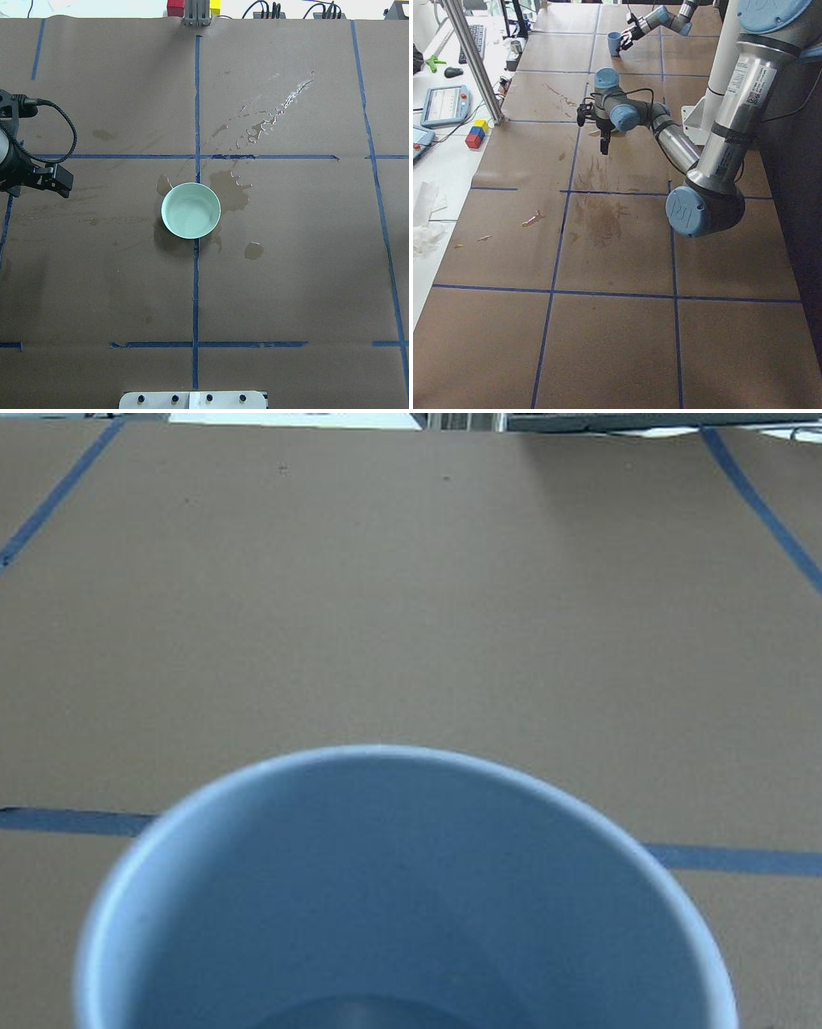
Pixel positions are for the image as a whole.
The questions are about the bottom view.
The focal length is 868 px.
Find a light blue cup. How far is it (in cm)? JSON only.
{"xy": [412, 980], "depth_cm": 15.8}
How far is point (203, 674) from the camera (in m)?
0.351
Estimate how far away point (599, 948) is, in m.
0.127
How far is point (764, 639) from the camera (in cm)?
37.5
